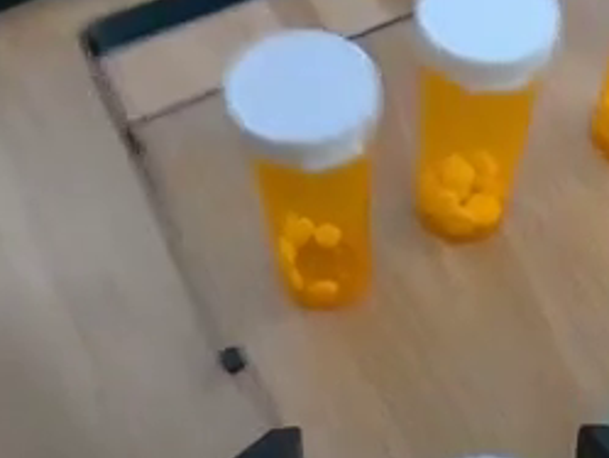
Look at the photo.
- gripper aperture needed for the white cap at pixel column 304, row 96 (cm)?
- 2.7 centimetres
